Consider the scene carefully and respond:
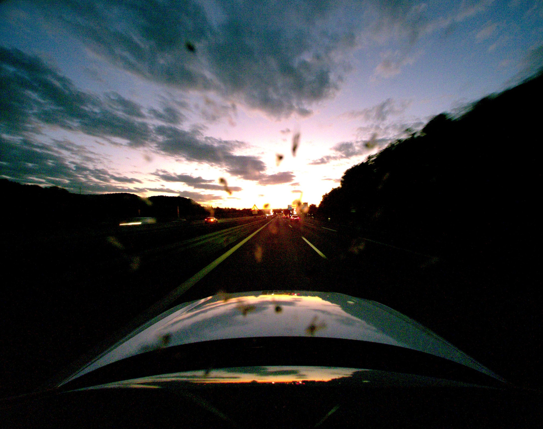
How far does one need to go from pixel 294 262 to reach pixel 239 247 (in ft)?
12.9

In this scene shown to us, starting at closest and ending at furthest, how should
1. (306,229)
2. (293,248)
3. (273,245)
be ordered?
(293,248), (273,245), (306,229)

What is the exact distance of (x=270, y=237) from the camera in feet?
44.5

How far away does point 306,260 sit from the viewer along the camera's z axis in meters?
6.70

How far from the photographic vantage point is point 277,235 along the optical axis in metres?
14.7

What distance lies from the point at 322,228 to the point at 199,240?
15912 mm

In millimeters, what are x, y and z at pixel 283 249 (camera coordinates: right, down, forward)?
(341, 1564, 8876)

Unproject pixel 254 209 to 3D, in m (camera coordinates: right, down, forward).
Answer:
(-3.10, -0.54, 30.22)

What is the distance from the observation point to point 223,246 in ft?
33.0

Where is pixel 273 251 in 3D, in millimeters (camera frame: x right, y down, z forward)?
(-76, 1572, 8474)

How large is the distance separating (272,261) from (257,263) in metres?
0.53

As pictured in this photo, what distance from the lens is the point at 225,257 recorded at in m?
7.31

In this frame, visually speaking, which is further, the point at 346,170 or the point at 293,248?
the point at 346,170

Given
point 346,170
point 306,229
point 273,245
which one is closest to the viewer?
point 273,245

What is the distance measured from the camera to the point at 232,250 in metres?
8.92

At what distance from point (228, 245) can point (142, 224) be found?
28.4m

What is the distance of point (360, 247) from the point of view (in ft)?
30.0

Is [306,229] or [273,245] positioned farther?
[306,229]

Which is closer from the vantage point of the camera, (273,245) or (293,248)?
(293,248)

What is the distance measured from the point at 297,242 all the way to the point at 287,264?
502 cm

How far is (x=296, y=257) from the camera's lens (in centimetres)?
726

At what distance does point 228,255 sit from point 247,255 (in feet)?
2.56

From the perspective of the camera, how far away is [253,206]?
3020cm
